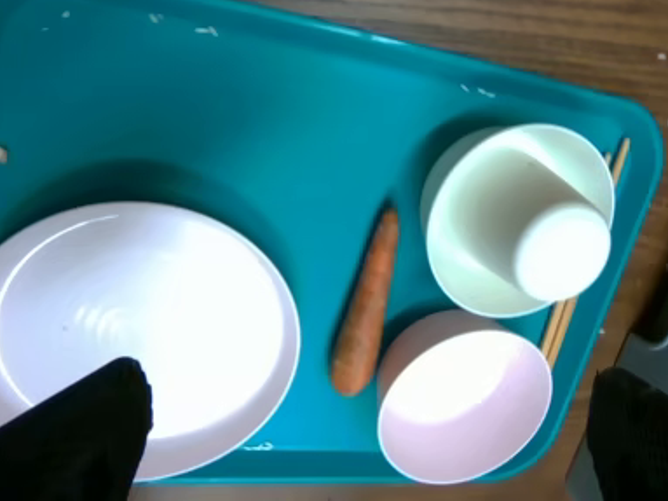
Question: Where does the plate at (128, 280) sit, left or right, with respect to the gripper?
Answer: left

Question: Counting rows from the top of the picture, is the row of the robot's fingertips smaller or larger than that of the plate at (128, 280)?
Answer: larger

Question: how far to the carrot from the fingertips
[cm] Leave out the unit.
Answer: 26.4

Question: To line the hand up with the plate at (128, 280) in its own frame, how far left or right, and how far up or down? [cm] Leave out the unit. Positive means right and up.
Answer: (-13.8, -11.6)

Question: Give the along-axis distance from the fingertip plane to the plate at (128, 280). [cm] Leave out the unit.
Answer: 19.4

